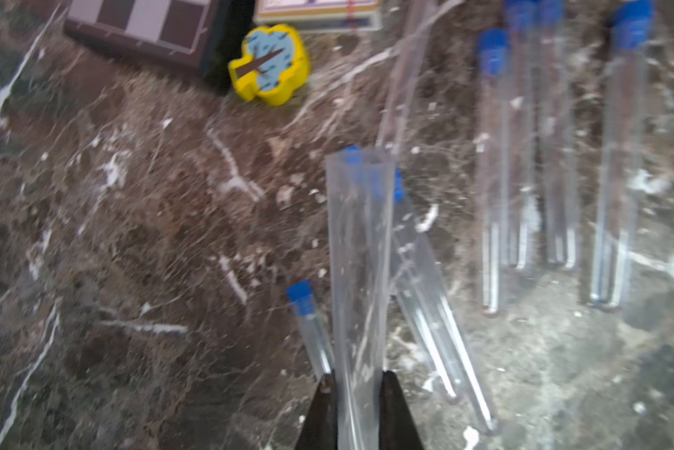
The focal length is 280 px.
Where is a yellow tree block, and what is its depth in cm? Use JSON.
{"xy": [271, 71], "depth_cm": 19.9}
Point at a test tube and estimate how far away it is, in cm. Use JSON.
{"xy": [624, 114], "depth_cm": 16.4}
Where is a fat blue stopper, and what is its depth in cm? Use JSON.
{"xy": [635, 13], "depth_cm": 15.4}
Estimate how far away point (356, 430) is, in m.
0.091
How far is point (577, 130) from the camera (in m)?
0.169
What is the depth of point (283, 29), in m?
0.199
